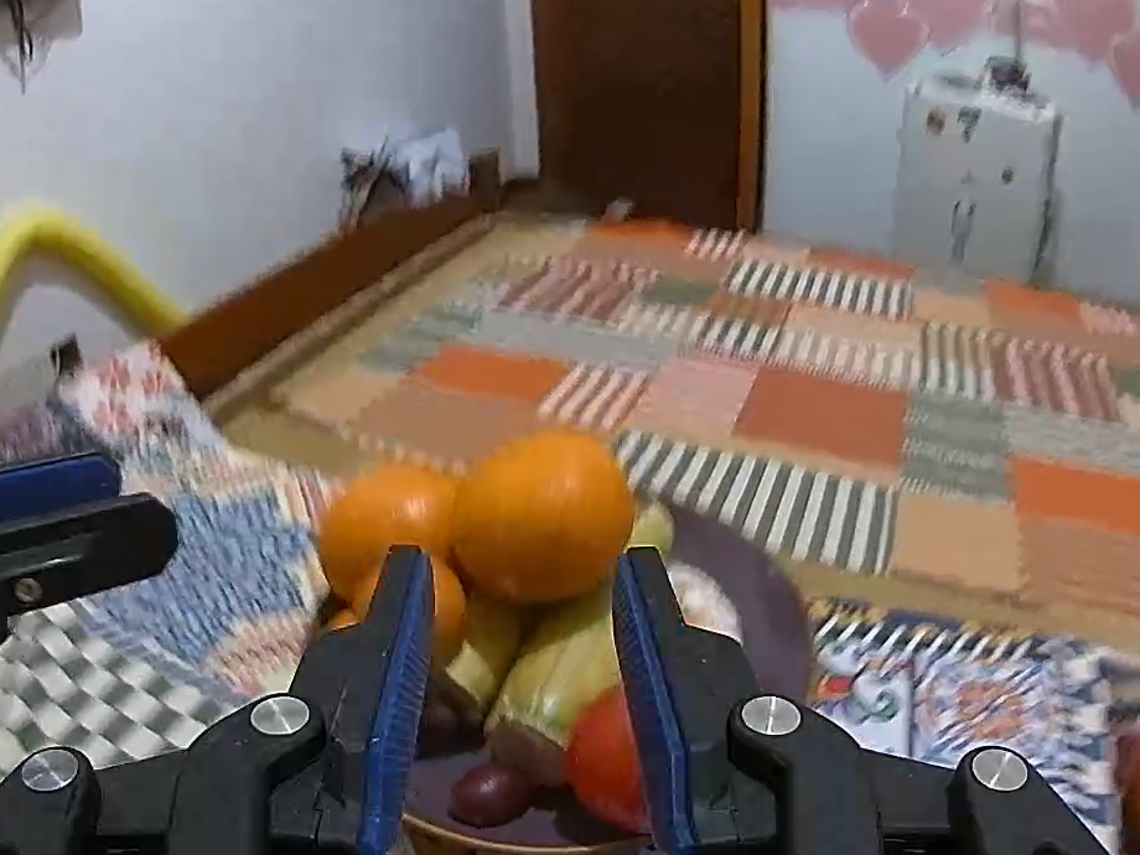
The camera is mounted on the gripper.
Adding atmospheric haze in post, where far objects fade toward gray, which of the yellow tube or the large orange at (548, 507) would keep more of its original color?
The large orange
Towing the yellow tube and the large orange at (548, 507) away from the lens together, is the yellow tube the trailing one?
No
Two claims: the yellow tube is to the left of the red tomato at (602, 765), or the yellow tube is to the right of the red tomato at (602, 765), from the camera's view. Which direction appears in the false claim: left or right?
Right
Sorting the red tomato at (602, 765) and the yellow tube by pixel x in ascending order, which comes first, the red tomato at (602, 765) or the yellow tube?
The yellow tube
